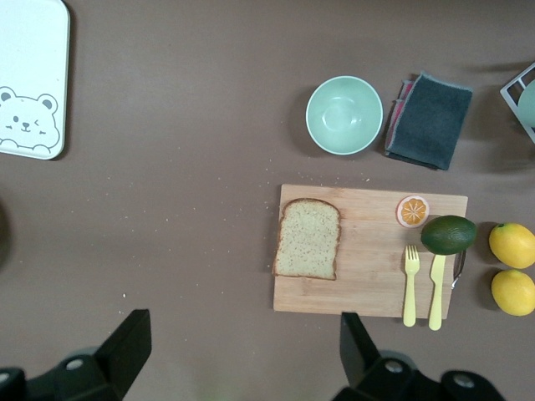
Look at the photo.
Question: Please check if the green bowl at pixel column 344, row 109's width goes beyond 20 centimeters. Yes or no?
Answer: No

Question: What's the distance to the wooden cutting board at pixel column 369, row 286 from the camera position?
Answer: Approx. 59.3 centimeters

